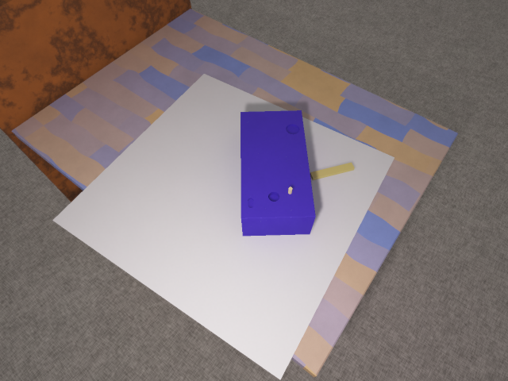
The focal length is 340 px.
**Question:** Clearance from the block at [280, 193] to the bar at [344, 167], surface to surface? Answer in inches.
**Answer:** 0.5 inches.

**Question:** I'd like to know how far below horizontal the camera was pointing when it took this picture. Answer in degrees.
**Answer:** 59 degrees.

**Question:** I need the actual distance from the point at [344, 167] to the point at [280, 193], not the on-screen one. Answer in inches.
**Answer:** 6.5 inches.

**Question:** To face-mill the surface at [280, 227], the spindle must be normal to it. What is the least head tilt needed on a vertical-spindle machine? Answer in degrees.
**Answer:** 90 degrees.

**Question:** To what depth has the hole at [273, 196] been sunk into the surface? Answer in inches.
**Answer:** 0.3 inches.

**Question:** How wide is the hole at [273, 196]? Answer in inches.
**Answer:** 0.7 inches.

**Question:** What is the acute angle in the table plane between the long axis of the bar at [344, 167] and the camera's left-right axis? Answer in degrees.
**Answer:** 16 degrees.

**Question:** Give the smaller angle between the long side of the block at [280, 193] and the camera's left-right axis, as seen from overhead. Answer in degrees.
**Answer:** 89 degrees.

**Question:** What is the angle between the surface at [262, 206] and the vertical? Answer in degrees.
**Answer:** 90 degrees.

